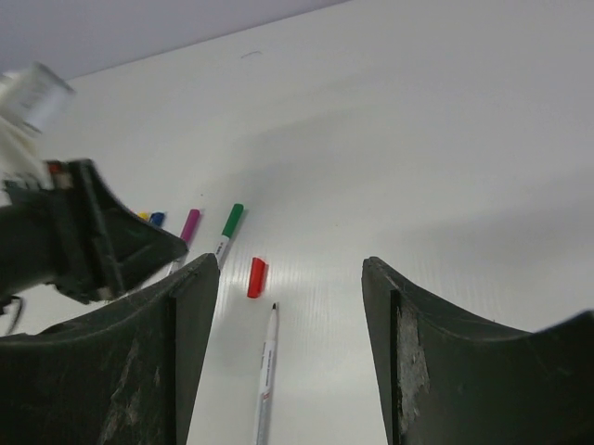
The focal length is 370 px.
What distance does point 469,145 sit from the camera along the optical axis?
0.375 meters

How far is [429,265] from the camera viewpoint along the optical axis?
0.333 meters

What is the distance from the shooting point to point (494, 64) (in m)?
0.412

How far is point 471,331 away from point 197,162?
46.7 centimetres

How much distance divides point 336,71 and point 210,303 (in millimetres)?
422

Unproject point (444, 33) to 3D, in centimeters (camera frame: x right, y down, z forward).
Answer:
(17.7, -23.6, 45.7)

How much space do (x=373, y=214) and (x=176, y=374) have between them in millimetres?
294

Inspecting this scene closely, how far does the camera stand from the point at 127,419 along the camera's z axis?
7.7cm

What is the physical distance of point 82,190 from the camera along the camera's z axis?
0.237m

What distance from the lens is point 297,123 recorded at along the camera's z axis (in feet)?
1.528

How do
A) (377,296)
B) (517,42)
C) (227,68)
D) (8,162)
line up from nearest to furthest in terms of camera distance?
(377,296)
(8,162)
(517,42)
(227,68)

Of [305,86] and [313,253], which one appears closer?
[313,253]

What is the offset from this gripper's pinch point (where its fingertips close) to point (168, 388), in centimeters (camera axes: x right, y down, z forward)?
(-3.4, 2.9, -5.1)

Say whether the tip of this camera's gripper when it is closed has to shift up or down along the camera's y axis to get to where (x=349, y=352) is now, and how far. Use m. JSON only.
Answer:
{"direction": "down", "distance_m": 0.100}

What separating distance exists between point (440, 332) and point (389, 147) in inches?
14.06

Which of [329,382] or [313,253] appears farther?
[313,253]

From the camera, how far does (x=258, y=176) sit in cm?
44.6

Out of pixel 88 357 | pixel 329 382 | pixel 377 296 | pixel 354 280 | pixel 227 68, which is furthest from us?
pixel 227 68

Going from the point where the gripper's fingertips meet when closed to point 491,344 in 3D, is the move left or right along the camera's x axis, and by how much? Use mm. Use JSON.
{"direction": "right", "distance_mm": 28}

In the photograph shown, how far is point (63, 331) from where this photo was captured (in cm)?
7.6

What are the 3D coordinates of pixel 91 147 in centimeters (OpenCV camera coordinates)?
(-34.5, -11.7, 58.7)

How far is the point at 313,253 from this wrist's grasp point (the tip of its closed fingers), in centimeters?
22.7

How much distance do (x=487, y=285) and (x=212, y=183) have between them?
33.1cm

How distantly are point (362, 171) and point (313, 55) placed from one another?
0.221 m

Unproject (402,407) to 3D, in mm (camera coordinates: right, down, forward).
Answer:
(25, 47, 91)

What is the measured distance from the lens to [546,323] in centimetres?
28.3
